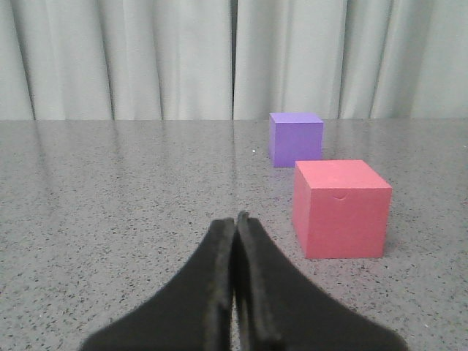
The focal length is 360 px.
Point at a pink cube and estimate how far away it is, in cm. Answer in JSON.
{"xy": [341, 197], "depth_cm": 26.4}
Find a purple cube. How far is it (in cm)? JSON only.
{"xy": [296, 131], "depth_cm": 45.4}
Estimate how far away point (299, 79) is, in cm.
69.7
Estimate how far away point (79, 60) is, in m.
0.67
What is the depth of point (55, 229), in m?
0.33
